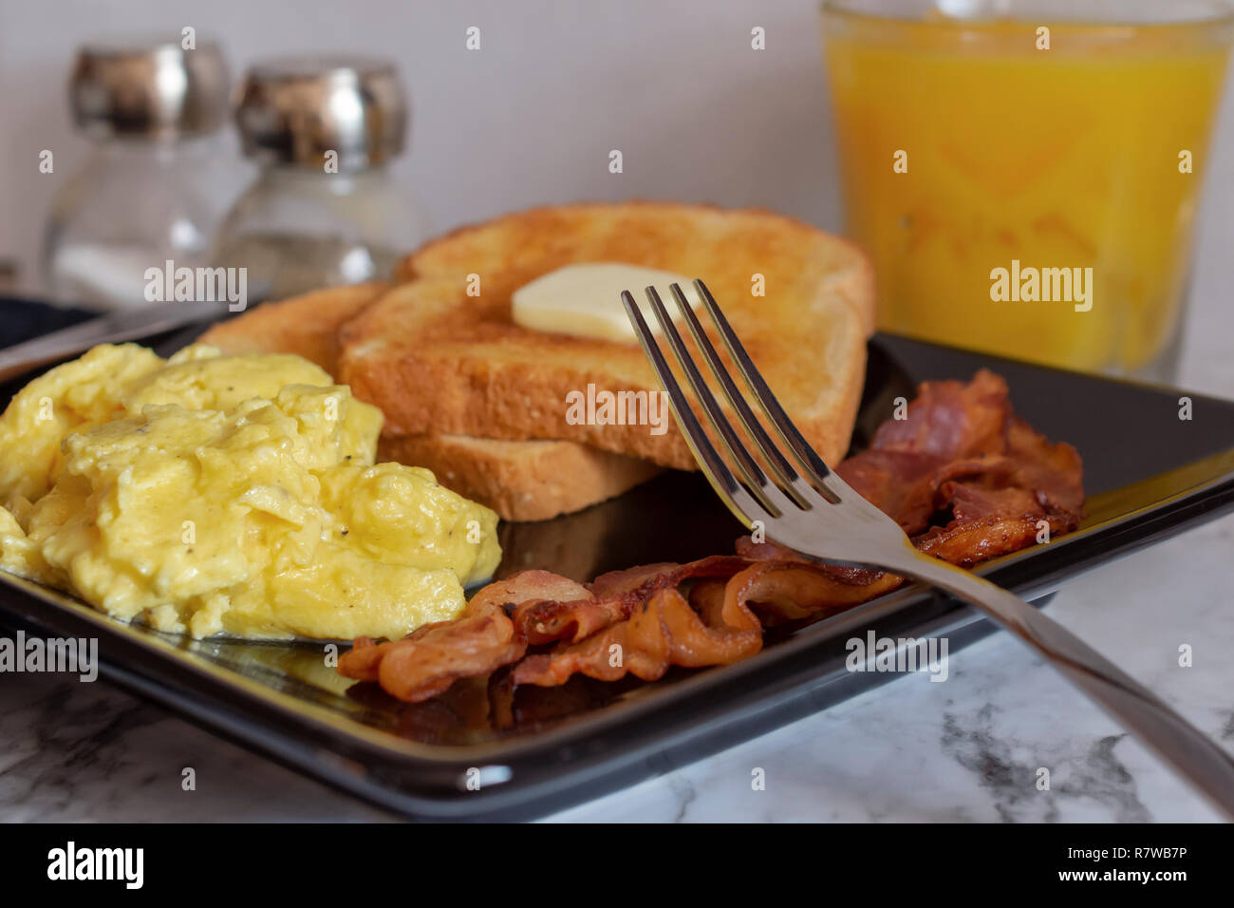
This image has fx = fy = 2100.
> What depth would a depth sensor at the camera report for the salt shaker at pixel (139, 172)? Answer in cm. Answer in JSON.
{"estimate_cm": 62.8}
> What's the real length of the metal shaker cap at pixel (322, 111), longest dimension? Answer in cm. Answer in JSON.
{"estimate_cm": 4.5}
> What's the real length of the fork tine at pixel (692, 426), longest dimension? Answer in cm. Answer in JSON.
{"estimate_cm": 4.6}
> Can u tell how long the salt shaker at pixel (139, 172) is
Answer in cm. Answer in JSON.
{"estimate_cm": 8.2}
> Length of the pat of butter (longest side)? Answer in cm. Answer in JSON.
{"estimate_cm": 3.9}
